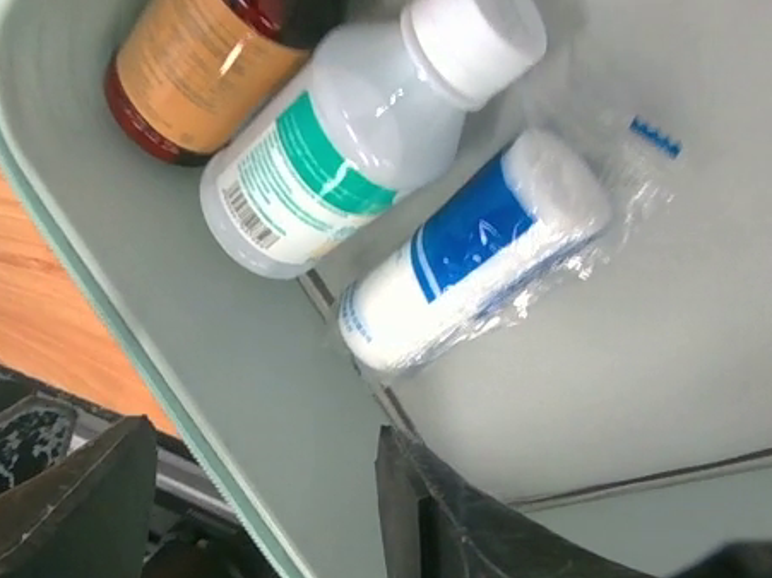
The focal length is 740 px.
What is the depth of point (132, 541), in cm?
12.5
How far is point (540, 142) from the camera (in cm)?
17.8
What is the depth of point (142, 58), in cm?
20.3
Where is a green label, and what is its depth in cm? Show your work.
Position in the image: (343, 188)
Opposite edges: (283, 113), (372, 215)
Size in the image = sqrt((372 - 283)^2 + (215 - 113)^2) = 135 px
Actual size: about 3.5 cm
Distance from the camera = focal length * actual size / size in the image = 740 * 3.5 / 135 = 19.2 cm
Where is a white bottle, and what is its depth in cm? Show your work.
Position in the image: (346, 142)
Opposite edges: (313, 55), (435, 177)
Size in the image = sqrt((435 - 313)^2 + (177 - 55)^2) = 173 px
Actual size: about 4.3 cm
Distance from the camera = focal length * actual size / size in the image = 740 * 4.3 / 173 = 18.4 cm
